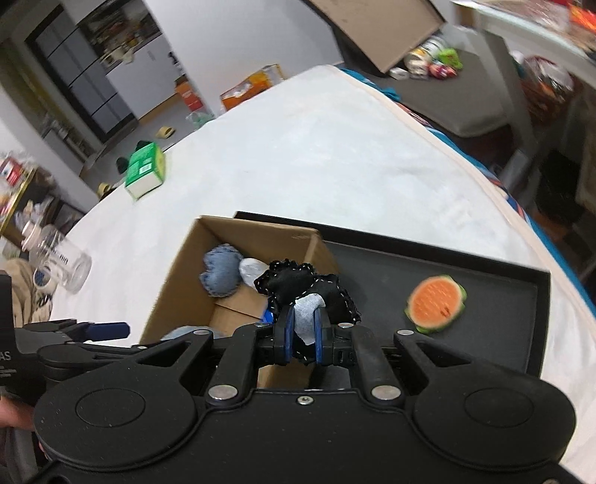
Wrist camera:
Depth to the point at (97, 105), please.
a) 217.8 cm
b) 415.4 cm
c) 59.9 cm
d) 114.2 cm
a
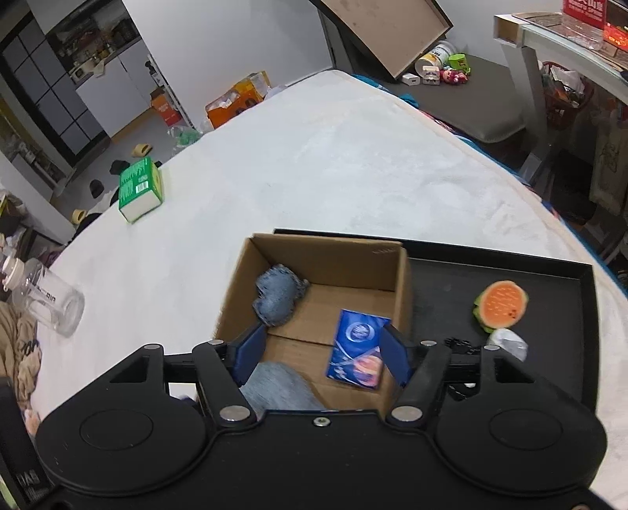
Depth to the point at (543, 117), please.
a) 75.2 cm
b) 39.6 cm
b
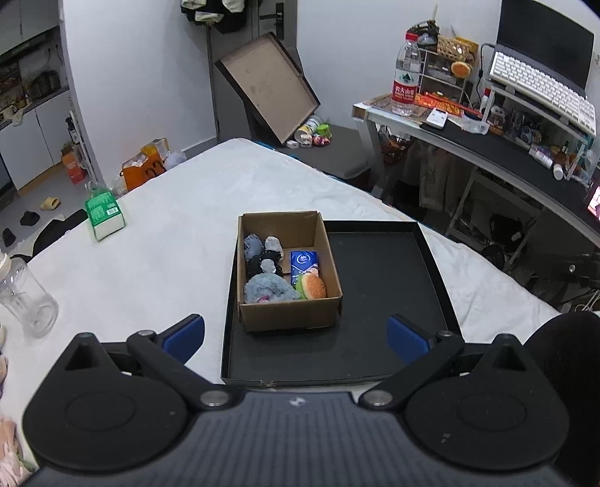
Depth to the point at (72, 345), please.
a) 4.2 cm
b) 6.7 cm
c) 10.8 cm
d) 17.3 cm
b
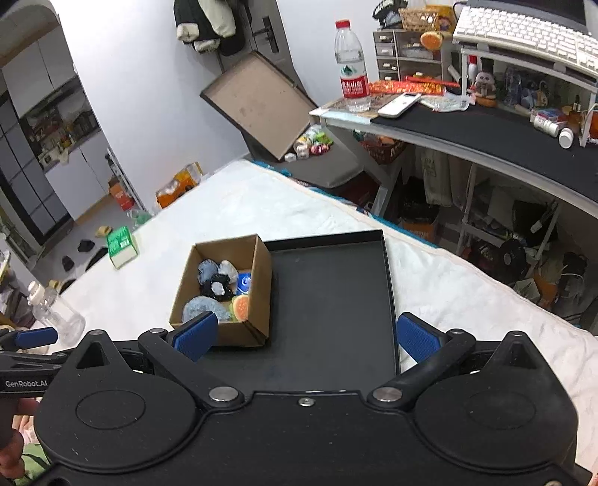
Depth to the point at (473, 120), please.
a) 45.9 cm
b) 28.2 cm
a
